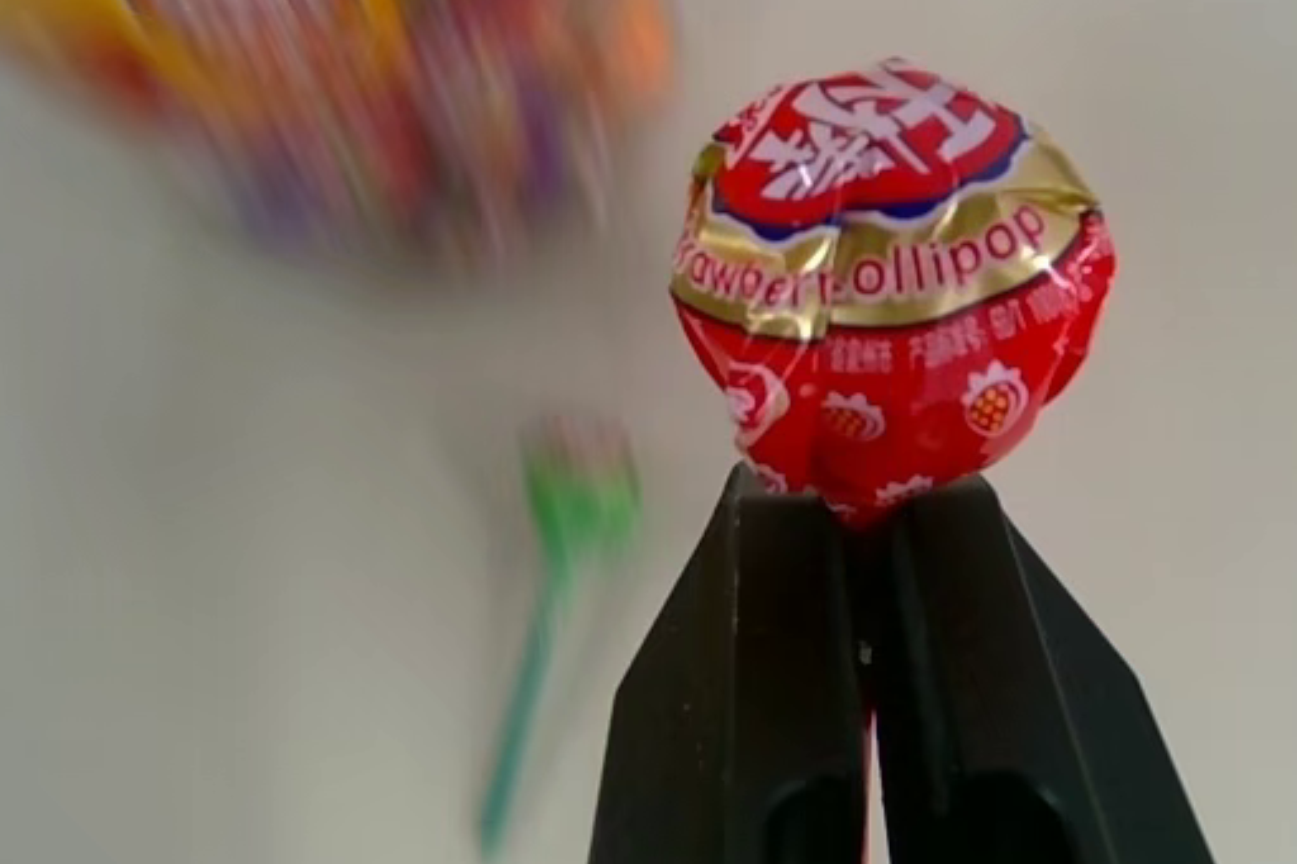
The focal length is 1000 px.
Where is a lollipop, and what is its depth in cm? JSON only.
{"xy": [898, 259], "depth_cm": 7.2}
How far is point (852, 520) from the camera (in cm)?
7.8
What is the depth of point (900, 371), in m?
0.072
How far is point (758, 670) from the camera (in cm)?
6.3
